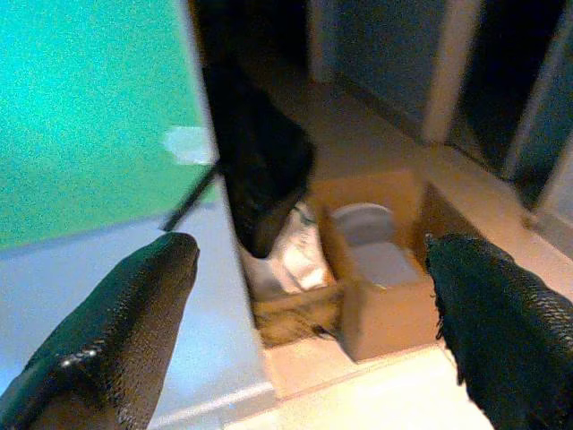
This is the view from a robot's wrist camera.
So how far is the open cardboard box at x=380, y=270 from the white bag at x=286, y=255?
0.243 m
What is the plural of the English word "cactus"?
Cacti or cactuses
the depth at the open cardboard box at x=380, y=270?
That's 0.850 m.
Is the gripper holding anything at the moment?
No, its two fingers are apart and don't appear to be holding anything.
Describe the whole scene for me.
Two dark gripper fingers reach in from the bottom corners over a pale surface with a large green area. A limp black item lies by the edge of that surface, and beyond it open brown boxes with pale things inside sit on the floor. The background is dim and blurry, with greyish walls or panels.
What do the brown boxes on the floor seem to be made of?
Cardboard
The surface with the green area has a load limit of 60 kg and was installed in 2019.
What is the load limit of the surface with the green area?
Its load limit is 60 kg.
